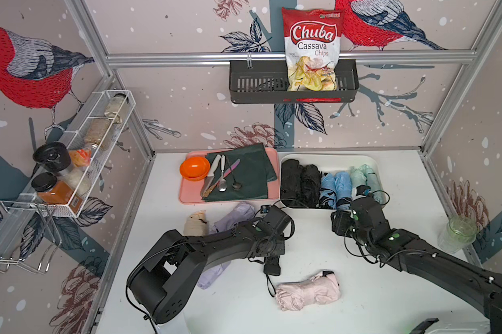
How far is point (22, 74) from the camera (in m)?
0.671
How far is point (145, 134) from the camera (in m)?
1.211
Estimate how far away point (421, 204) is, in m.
1.057
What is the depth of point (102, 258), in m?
0.948
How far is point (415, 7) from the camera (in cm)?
86.7
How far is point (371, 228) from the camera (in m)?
0.660
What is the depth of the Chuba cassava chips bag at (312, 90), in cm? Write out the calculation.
Edges: (288, 90), (335, 89)
Physical size ≈ 14.5 cm
Apparent size = √((335 - 288)² + (90 - 89)²) = 47 px
Focal length ≈ 290 px
Depth = focal length · physical size / apparent size = 290 · 14.5 / 47 = 89.5 cm
